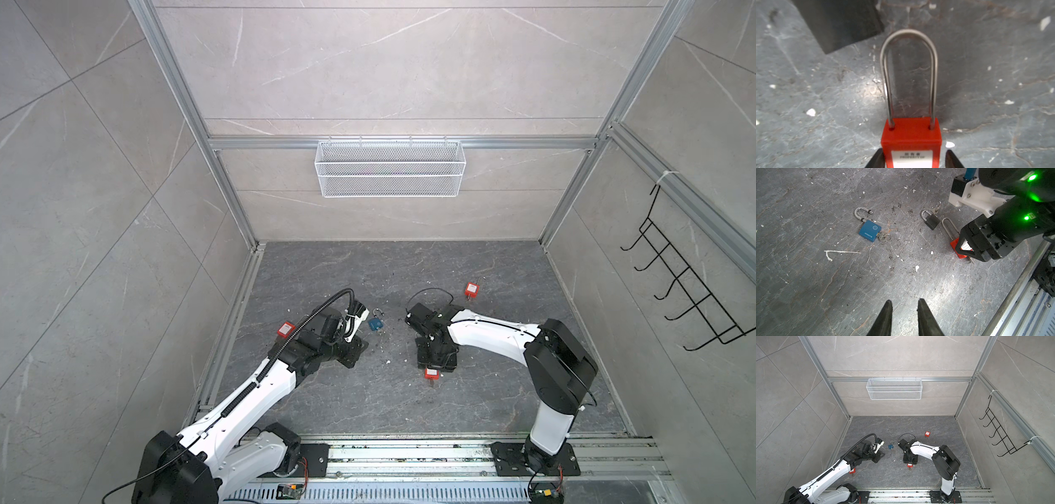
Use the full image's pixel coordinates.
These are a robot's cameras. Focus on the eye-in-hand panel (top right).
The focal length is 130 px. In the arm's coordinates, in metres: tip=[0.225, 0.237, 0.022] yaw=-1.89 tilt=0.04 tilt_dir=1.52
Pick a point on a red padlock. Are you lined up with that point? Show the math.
Red padlock: pixel (911, 146)
Going straight down, the gripper lands at: (913, 155)
Gap right in the picture ≈ -0.001 m
Gap up in the picture ≈ 0.019 m
Picture right, in the arm's axes = (cos(yaw), sin(yaw)) = (cos(-1.89), sin(-1.89)) = (-0.314, -0.949)
Picture up, in the arm's axes = (-sin(yaw), cos(yaw)) = (0.949, -0.314)
Move = gap right · picture right + gap up · picture up = -0.001 · (-0.314, -0.949) + 0.019 · (0.949, -0.314) = (0.018, -0.005) m
Target = tip + move = (0.225, 0.237) + (0.018, -0.005) = (0.243, 0.232) m
Length of the move = √(0.018² + (-0.005)²) = 0.019 m
Lined up (within 0.02 m)? 0.019 < 0.02, so yes
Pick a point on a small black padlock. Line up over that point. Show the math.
Small black padlock: pixel (834, 9)
Going straight down, the gripper lands at: (913, 155)
Gap right in the picture ≈ -0.035 m
Gap up in the picture ≈ 0.090 m
Picture right, in the arm's axes = (cos(yaw), sin(yaw)) = (cos(-1.89), sin(-1.89)) = (-0.314, -0.949)
Picture up, in the arm's axes = (-sin(yaw), cos(yaw)) = (0.949, -0.314)
Move = gap right · picture right + gap up · picture up = -0.035 · (-0.314, -0.949) + 0.090 · (0.949, -0.314) = (0.096, 0.005) m
Target = tip + move = (0.225, 0.237) + (0.096, 0.005) = (0.321, 0.242) m
Length of the move = √(0.096² + 0.005²) = 0.096 m
Lined up before the move (within 0.02 m)? 0.096 ≥ 0.02, so no
